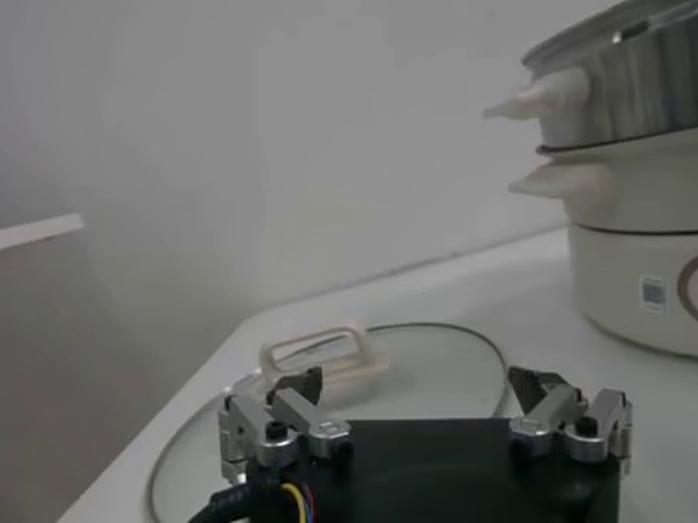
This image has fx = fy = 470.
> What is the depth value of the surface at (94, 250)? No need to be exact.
Around 79 centimeters.
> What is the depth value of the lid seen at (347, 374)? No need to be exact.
Around 36 centimeters.
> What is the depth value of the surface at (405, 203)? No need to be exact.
Around 71 centimeters.
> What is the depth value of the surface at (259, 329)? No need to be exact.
Around 68 centimeters.
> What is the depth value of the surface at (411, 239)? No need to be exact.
Around 72 centimeters.
